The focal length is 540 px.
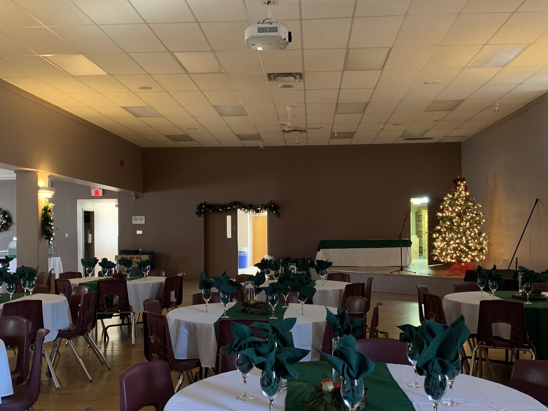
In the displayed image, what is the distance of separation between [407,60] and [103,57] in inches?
167

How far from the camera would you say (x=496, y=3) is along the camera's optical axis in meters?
5.95

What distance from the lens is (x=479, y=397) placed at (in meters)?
2.31

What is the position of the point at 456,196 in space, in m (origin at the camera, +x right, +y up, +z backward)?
(4.48, 0.20, -13.35)

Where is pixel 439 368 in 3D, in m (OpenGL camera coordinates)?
(0.62, -0.61, -2.00)

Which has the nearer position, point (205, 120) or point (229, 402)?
point (229, 402)

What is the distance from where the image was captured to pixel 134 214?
1583 centimetres

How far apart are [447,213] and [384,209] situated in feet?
7.69

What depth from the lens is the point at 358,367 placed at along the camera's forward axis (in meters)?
1.97

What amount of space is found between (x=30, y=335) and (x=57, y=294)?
102 inches

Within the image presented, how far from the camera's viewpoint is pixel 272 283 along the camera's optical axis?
15.1ft

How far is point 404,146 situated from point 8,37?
11187 millimetres

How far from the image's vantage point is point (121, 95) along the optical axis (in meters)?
9.71

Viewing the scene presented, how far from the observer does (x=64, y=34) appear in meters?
6.75

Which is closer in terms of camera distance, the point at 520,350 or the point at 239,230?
the point at 520,350

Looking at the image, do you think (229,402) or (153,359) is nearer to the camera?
(229,402)

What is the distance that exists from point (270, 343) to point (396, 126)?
11.2 m

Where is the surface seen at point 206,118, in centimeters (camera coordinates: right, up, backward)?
(-143, 185, -1172)

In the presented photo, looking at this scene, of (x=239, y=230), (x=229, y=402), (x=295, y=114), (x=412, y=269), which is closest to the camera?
(x=229, y=402)

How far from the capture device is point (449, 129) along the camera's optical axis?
13.4m

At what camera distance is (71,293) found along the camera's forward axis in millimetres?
6687

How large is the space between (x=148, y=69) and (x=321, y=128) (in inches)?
223

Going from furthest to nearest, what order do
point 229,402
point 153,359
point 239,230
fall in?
point 239,230
point 153,359
point 229,402
